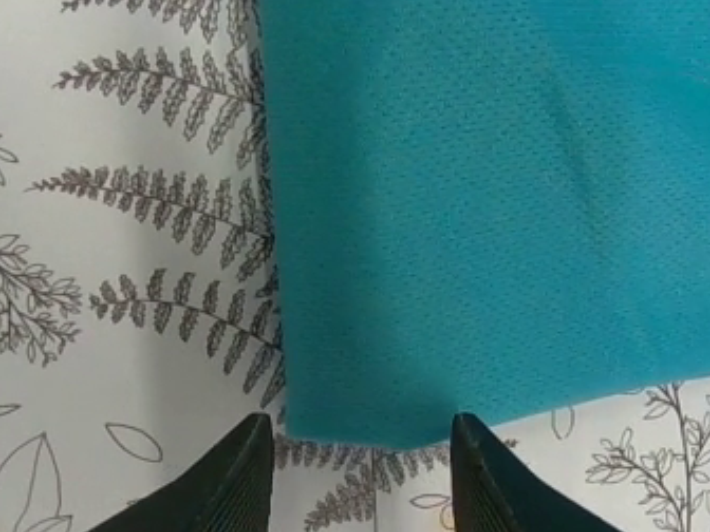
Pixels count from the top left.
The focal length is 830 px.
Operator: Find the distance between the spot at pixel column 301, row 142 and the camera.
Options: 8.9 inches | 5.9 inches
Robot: 5.9 inches
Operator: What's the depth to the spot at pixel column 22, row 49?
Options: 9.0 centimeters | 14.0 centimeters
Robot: 14.0 centimeters
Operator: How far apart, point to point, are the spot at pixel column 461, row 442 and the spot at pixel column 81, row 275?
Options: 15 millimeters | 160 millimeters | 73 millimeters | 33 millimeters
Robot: 73 millimeters
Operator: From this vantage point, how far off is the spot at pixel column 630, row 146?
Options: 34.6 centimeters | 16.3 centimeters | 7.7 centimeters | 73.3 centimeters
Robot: 16.3 centimeters
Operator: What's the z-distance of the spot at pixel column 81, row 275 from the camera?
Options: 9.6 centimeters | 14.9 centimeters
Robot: 14.9 centimeters
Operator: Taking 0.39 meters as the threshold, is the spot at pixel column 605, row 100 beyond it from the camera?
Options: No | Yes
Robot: No
